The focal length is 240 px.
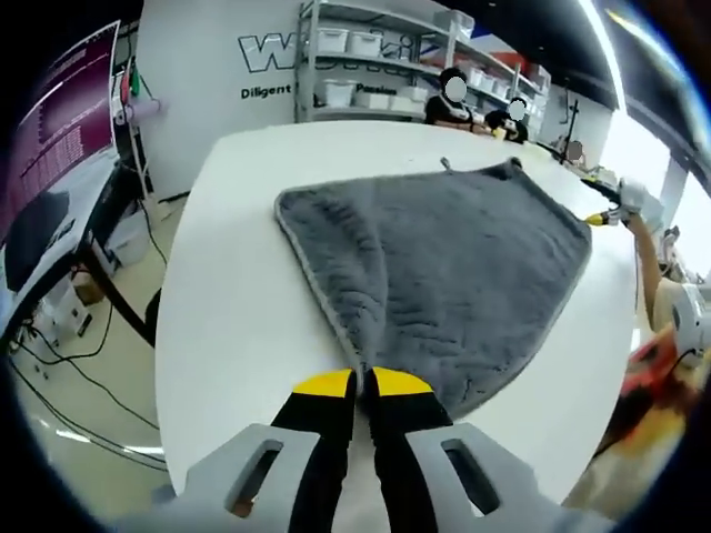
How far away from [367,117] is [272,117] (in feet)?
3.549

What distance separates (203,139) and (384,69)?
2.226 m

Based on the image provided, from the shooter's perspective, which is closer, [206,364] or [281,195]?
[206,364]

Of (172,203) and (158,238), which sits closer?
(158,238)

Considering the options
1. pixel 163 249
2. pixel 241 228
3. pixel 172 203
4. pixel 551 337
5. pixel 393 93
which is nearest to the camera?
pixel 551 337

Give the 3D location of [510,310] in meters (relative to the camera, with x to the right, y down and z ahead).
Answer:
(0.143, 0.042, 0.189)

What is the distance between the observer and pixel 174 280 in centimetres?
19.6

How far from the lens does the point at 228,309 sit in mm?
181

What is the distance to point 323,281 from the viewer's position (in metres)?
0.199

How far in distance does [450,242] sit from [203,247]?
0.955ft

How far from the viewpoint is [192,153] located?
178.1 cm

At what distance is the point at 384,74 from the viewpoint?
216.8 centimetres

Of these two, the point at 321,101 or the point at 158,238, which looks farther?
the point at 321,101

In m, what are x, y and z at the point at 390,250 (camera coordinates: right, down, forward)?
(0.030, -0.016, 0.231)

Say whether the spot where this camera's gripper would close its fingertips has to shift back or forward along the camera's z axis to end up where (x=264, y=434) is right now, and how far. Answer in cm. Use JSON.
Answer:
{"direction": "back", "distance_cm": 6.7}

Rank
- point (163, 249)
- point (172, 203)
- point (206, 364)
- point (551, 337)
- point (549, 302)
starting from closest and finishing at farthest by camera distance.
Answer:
point (206, 364) → point (551, 337) → point (549, 302) → point (163, 249) → point (172, 203)

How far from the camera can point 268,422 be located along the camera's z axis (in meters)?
0.120

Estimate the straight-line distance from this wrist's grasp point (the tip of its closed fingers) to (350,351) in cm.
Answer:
2.5

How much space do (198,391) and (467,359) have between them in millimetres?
198

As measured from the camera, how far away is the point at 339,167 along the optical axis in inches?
16.99

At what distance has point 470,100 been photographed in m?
2.836

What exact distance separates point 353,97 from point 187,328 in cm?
278.9

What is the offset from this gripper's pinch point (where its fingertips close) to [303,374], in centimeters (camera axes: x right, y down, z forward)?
(-3.6, 2.5, 2.4)

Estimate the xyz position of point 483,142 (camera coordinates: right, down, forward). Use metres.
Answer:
(0.616, -0.616, 0.936)

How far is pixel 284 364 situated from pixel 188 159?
2.660 metres

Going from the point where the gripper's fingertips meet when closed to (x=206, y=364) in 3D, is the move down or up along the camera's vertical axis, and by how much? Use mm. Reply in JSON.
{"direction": "down", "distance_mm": 25}

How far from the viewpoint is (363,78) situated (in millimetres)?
2122
